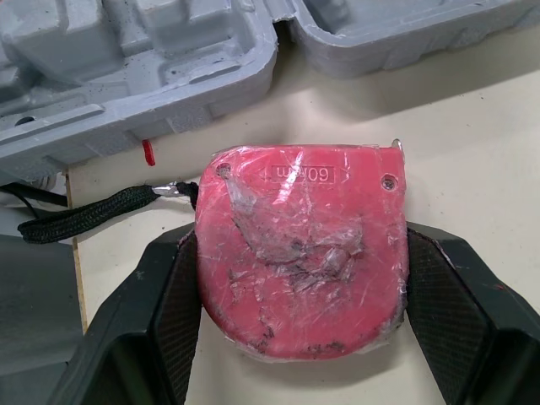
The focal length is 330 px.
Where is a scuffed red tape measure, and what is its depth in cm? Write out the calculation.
Position in the image: (300, 228)
Edges: (299, 146), (304, 359)
Apparent size = sqrt((304 - 299)^2 + (359 - 146)^2) = 213 px
True size ≈ 5.4 cm
Depth = focal length * true size / apparent size = 330 * 5.4 / 213 = 8.4 cm
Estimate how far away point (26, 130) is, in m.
0.090
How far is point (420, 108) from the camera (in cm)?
11.2
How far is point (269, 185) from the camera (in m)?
0.086
